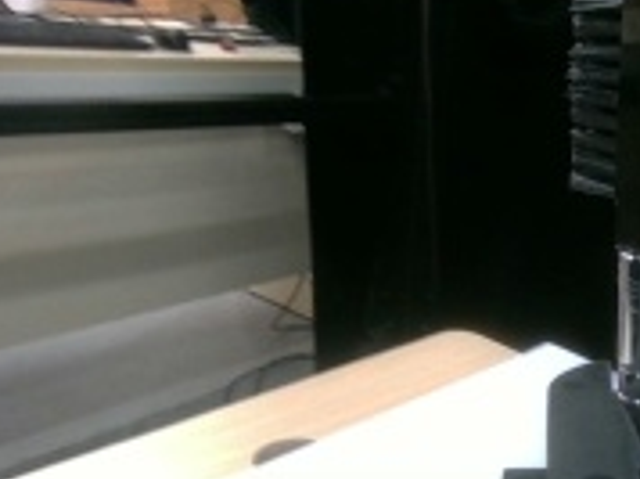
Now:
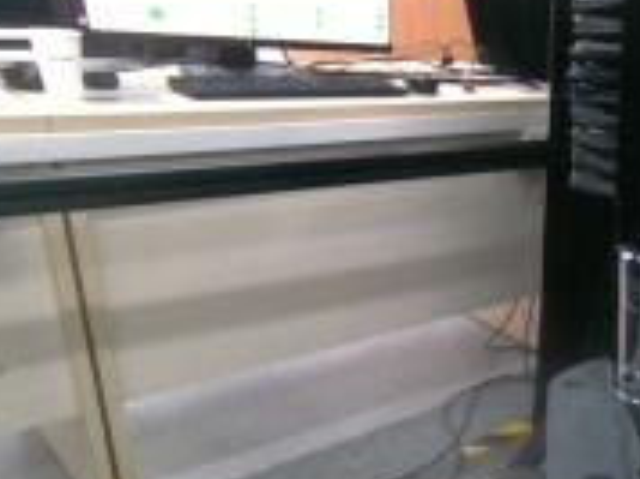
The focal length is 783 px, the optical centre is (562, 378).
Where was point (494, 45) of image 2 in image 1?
[262, 5]
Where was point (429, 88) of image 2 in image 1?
[180, 44]
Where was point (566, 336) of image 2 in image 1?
[341, 308]
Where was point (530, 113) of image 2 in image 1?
[297, 74]
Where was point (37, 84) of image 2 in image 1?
out of view
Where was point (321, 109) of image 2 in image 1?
[42, 59]
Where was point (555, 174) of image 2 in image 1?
[315, 133]
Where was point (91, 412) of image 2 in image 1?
out of view
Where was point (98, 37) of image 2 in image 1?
out of view
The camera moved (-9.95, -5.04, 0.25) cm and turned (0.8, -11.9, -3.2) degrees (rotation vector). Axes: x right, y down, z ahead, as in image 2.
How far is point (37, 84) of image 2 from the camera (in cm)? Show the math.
Match in image 1: out of view, so can't triangulate
Estimated depth ≈ 122.2 cm
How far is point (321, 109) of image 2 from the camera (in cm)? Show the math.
Match in image 1: (42, 59)
Lens distortion: too large to triangulate
Estimated depth ≈ 134.4 cm
